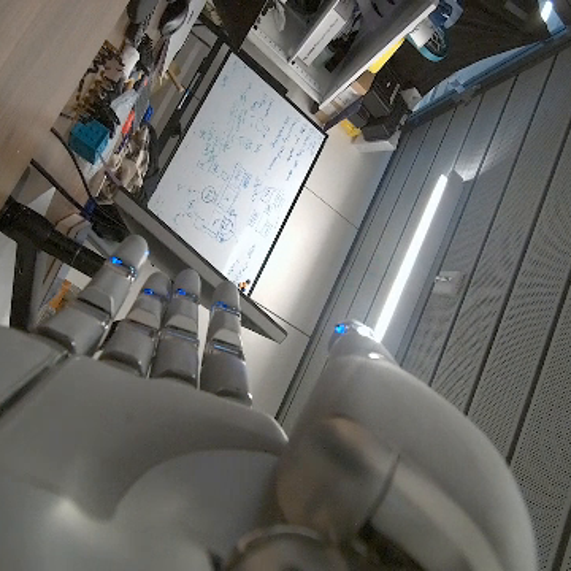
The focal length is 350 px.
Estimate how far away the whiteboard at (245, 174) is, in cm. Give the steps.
Physical size ~ 77.9 cm
Edge pixels: (182, 141), (294, 201)
Apparent size = sqrt((294 - 182)**2 + (201 - 141)**2) = 127 px
Distance from the camera = focal length * physical size / apparent size = 350 * 77.9 / 127 = 214.7 cm
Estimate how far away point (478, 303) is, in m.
1.635
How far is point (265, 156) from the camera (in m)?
2.254
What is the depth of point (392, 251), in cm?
235.5
